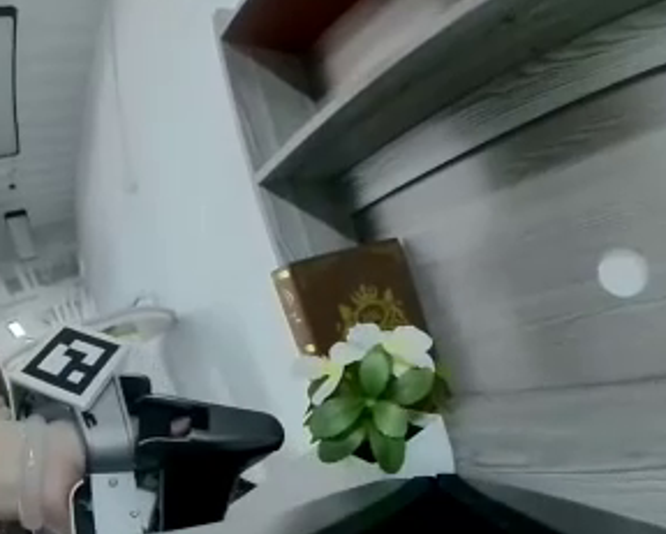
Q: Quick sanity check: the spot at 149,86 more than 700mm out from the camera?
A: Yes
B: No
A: A
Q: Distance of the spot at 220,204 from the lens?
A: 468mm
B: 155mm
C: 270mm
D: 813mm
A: D
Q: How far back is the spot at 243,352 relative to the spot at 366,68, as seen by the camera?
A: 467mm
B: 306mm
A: A
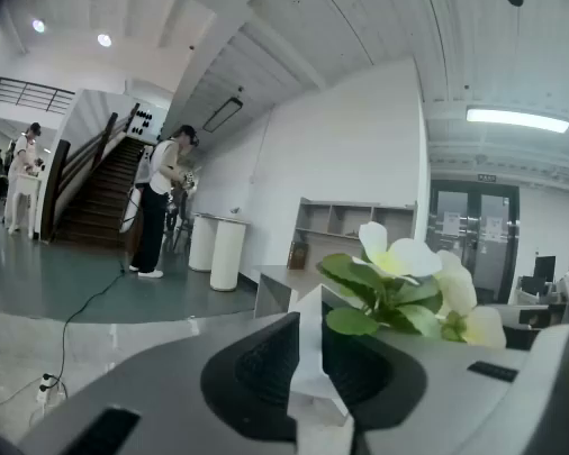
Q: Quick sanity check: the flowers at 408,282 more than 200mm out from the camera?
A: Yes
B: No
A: B
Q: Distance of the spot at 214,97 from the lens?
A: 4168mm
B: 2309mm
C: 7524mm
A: B
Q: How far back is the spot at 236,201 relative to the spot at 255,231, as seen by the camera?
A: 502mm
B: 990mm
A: A
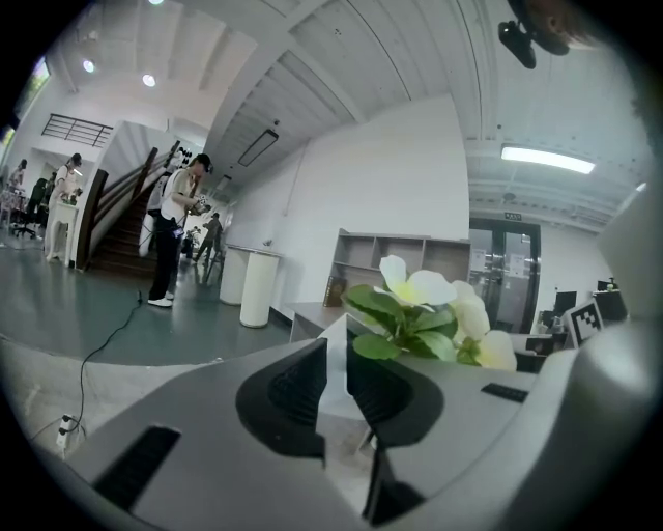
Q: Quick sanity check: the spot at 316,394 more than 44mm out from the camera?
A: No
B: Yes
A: B
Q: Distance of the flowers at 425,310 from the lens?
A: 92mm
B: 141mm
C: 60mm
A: A
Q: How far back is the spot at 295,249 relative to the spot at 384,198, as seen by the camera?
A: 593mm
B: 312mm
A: A
